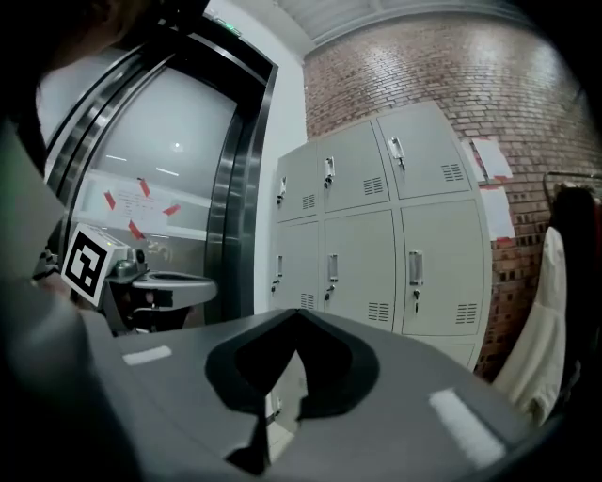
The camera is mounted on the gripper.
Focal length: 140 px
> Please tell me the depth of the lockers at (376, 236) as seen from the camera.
17.9 inches
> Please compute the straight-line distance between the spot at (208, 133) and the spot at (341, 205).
38.1 inches
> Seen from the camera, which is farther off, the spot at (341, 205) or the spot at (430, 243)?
The spot at (341, 205)
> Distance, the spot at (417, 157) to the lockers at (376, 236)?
13.0 inches
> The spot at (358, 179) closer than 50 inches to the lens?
Yes
